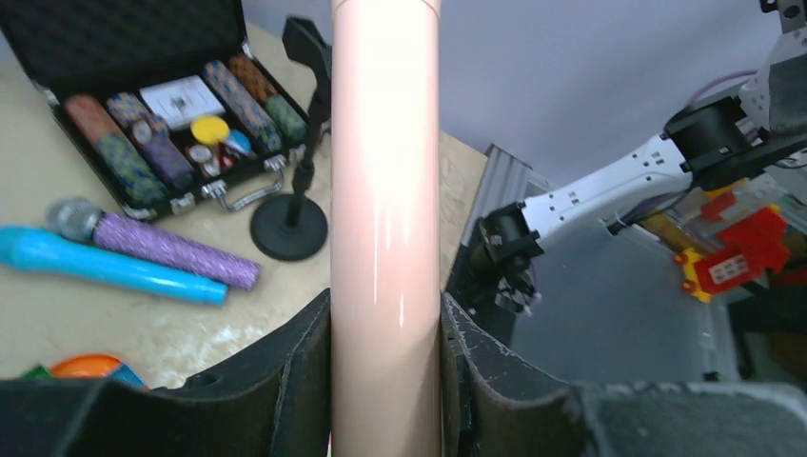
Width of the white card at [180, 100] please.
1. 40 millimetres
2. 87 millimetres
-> 2.
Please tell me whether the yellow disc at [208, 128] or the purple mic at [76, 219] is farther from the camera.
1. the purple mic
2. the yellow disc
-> 2.
